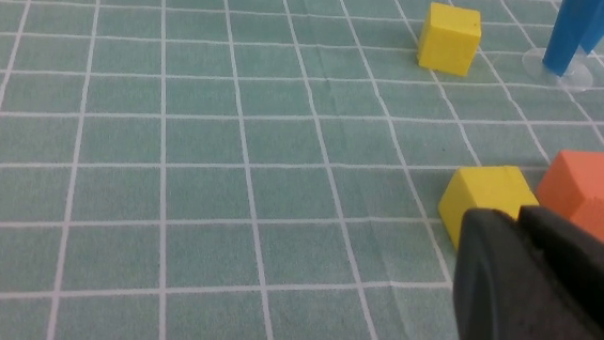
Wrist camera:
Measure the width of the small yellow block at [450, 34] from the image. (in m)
0.040

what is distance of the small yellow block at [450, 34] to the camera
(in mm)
464

